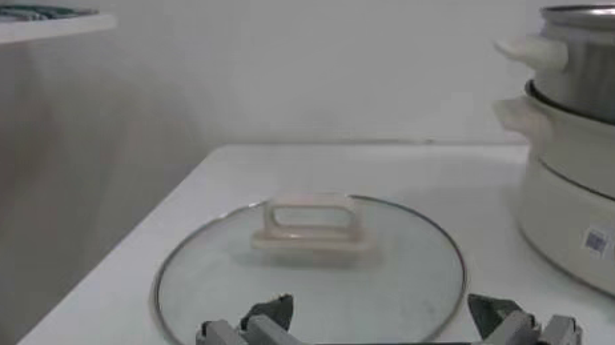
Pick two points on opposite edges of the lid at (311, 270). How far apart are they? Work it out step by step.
Actual size ≈ 28.4 cm
Edge pixels: (155, 280), (461, 262)
Size in the image = sqrt((461 - 155)^2 + (280 - 262)^2) = 307 px
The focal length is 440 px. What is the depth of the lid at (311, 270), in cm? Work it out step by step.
Depth = focal length * actual size / size in the image = 440 * 28.4 / 307 = 40.7 cm
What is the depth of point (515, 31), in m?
0.65
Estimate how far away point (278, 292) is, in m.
0.38
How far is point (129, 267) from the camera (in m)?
0.42
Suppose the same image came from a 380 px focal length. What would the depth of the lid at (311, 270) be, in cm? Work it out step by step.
Depth = focal length * actual size / size in the image = 380 * 28.4 / 307 = 35.2 cm
